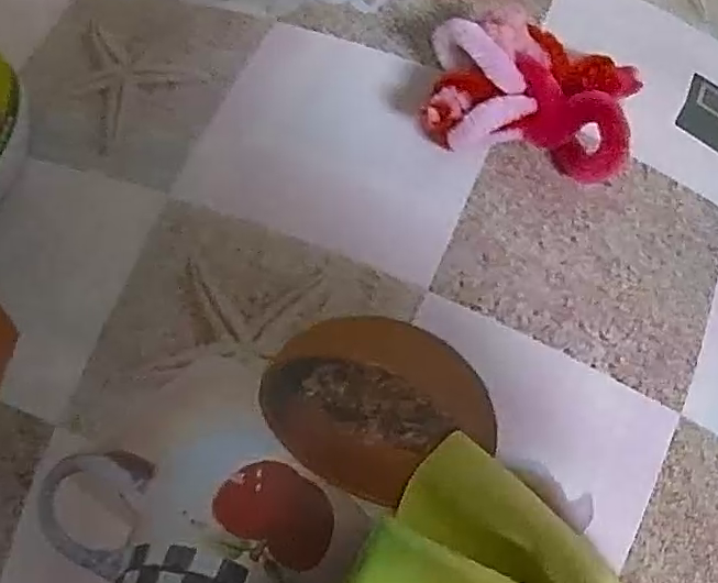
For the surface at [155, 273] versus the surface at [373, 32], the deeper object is the surface at [373, 32].
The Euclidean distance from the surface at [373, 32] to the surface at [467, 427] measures 4.4 in.
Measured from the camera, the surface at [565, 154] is 6.4 in away.
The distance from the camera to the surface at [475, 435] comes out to 5.7 in.
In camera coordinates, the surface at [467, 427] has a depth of 5.8 in.
